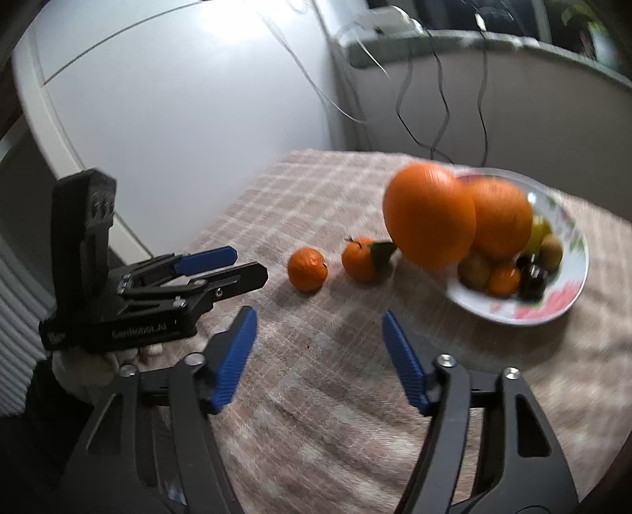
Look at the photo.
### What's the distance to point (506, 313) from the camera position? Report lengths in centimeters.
12.3 centimeters.

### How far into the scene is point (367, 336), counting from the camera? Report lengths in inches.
7.0 inches.

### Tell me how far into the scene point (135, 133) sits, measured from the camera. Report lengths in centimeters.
26.5 centimeters.

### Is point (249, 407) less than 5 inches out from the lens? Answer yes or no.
No.

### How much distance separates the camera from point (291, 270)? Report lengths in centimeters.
21.7 centimeters.

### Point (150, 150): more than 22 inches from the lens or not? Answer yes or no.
No.

